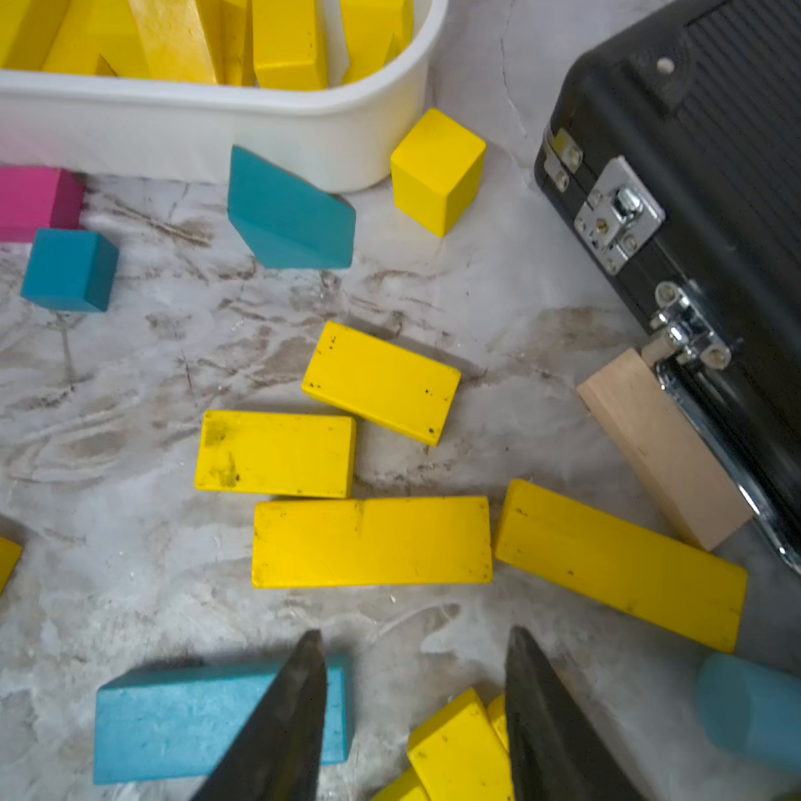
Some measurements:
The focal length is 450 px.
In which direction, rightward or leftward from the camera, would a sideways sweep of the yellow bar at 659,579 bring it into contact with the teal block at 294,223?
leftward
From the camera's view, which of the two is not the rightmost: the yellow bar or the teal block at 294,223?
the teal block
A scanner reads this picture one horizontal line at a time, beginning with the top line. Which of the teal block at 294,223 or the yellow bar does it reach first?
the teal block
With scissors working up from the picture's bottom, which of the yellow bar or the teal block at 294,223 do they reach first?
the yellow bar
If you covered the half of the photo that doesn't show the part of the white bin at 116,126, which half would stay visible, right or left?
left
